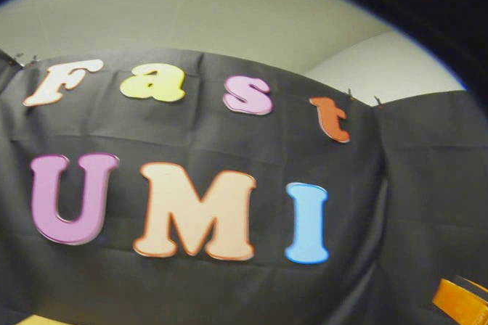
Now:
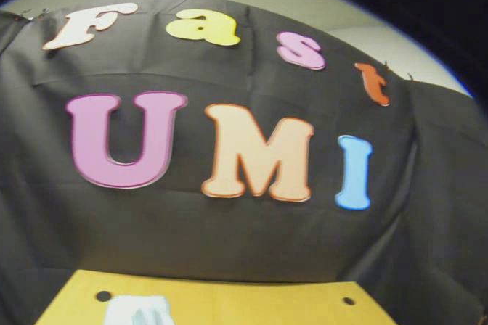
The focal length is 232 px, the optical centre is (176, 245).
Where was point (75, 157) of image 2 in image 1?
[33, 211]
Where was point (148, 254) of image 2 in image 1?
[90, 307]
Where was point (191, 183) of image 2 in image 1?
[125, 242]
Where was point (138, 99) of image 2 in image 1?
[81, 161]
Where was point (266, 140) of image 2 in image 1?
[200, 197]
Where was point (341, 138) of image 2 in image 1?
[290, 187]
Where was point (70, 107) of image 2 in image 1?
[33, 165]
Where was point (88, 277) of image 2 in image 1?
[40, 322]
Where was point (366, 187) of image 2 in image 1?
[322, 237]
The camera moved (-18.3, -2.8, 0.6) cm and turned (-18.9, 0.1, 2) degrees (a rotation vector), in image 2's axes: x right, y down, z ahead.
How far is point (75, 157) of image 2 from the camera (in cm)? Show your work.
Match in image 1: (33, 211)
Lens distortion: too large to triangulate
Depth by eye ≈ 56.6 cm
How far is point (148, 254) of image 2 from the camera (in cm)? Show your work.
Match in image 1: (90, 307)
Lens distortion: too large to triangulate
Depth by eye ≈ 70.3 cm
